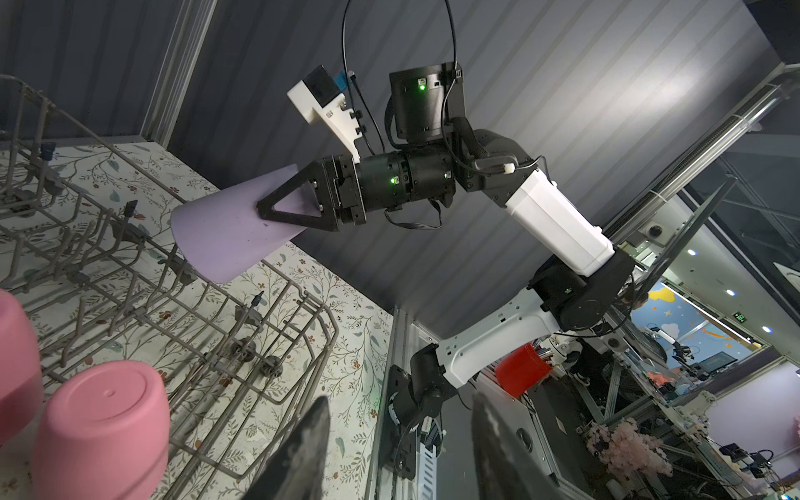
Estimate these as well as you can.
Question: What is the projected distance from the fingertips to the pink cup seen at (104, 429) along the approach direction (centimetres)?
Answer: Roughly 5.7 cm ahead of the tips.

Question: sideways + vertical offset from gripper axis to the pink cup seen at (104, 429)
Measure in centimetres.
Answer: It's 19.5 cm left and 9.5 cm down.

